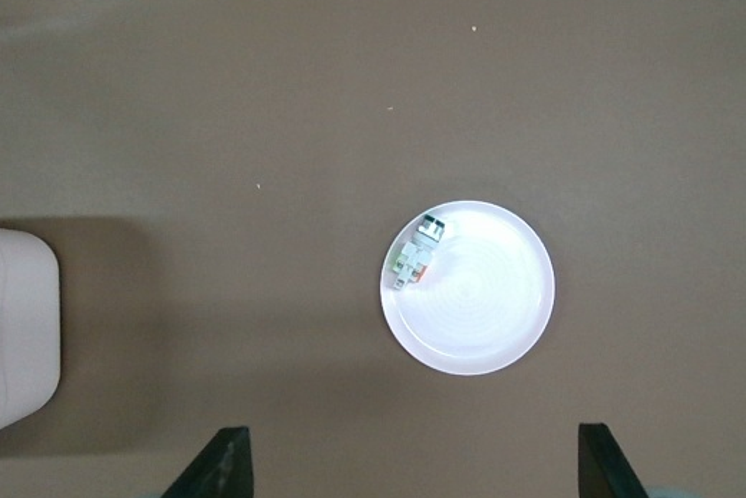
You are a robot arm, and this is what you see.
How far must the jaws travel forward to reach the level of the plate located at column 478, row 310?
42.9 cm
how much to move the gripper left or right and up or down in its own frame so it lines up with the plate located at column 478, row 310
4.5 cm right and 7.4 cm down
